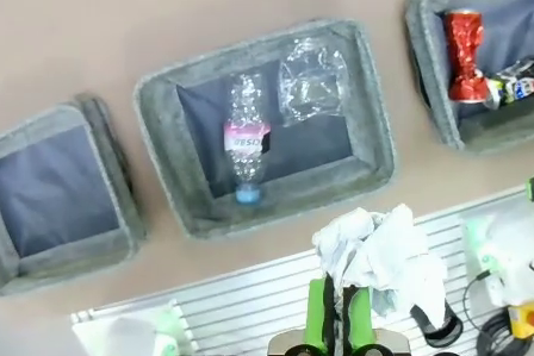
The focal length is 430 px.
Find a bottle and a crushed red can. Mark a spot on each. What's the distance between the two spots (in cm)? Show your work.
Bottle: pixel (247, 127), depth ≈ 52.4 cm
Crushed red can: pixel (465, 30), depth ≈ 51.9 cm
Offset in the image plane ≈ 31.2 cm
Depth offset = 52.4 − 51.9 = 0.5 cm
Straight-line distance = √(offset in the image plane² + depth offset²) = √(31.2² + 0.5²) = 31.2 cm
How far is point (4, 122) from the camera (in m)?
0.521
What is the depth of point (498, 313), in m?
0.891
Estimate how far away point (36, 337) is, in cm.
162.3
